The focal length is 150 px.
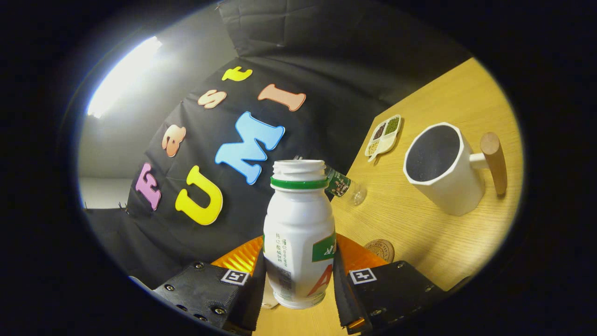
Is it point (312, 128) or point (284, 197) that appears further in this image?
point (312, 128)

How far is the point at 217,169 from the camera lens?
28.40 inches

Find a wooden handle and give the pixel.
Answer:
[494,161]

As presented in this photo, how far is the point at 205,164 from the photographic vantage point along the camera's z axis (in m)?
0.719

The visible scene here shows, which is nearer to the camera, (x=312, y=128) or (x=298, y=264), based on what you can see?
(x=298, y=264)

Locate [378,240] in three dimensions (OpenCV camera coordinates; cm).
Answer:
(13.5, 13.5, 22.5)

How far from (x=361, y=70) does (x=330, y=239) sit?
889 mm

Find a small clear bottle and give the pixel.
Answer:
(345, 186)

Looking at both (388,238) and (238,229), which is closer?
(388,238)

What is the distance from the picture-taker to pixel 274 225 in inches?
3.78

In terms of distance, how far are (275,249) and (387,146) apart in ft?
1.546

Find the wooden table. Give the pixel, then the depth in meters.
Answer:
[419,224], 0.162 meters

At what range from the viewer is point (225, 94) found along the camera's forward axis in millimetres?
767

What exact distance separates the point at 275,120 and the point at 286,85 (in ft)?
0.967

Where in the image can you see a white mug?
(443, 168)

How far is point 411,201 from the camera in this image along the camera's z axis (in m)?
0.213

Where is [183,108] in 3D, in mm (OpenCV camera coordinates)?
(-868, -544, 743)

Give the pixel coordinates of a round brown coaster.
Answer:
(380,249)

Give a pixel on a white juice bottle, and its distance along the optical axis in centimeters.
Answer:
[298,233], 9.0 centimeters

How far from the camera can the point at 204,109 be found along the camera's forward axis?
0.751 metres

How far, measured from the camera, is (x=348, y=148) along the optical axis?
30.88 inches

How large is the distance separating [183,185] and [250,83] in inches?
32.98

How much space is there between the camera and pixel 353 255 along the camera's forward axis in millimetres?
93
